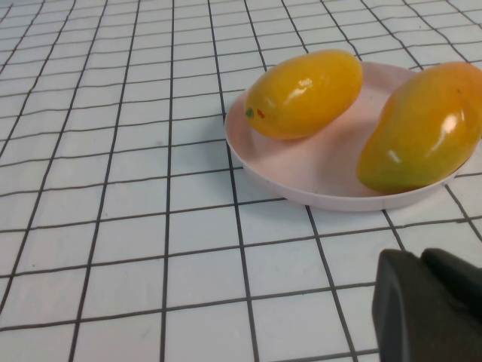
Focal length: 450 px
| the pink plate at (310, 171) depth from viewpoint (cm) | 33.6 |
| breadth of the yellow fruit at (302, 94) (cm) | 5.5 |
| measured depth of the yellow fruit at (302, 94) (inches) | 12.6 |
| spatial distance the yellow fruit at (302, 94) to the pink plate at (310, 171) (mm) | 56 |
